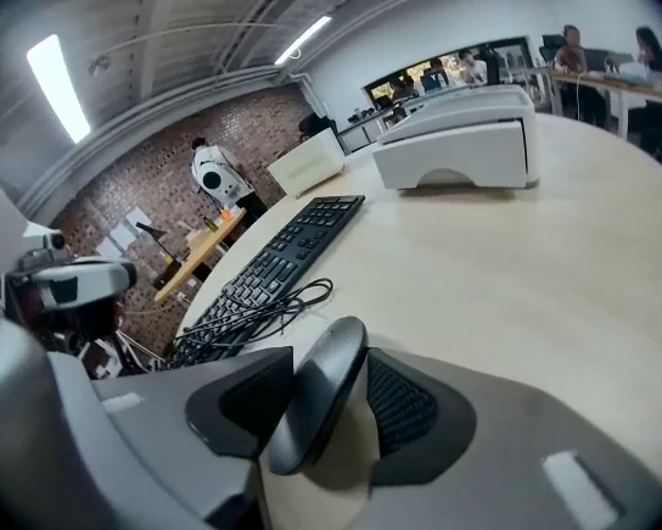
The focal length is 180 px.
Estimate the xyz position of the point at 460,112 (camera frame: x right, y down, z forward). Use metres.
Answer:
(0.131, -0.153, 0.129)

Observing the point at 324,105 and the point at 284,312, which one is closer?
the point at 284,312

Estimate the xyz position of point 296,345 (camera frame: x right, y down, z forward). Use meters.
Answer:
(-0.032, 0.074, 0.160)

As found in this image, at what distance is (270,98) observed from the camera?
294.7cm

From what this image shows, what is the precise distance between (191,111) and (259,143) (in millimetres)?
1321

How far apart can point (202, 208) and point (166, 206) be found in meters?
0.528

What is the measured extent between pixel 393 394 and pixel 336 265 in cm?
15.0

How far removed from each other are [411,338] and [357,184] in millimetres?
339

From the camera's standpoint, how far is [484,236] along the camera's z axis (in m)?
0.130

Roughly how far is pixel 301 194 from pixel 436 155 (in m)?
0.473

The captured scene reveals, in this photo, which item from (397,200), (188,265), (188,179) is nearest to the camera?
(397,200)

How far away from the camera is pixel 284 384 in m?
0.097

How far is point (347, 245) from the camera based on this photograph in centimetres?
22.9

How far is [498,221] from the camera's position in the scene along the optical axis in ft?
0.428

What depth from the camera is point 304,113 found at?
363.2 centimetres

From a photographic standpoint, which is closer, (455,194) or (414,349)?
(414,349)

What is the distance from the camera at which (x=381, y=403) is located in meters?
0.092

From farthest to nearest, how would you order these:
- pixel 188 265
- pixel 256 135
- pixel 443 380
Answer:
pixel 256 135 > pixel 188 265 > pixel 443 380

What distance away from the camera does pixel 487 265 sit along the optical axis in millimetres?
115

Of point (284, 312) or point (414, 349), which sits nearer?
point (414, 349)

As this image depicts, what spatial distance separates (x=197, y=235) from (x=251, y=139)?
2513mm

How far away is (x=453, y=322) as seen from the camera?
10.6 centimetres

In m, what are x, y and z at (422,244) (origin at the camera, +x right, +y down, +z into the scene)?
(0.088, -0.020, 0.165)
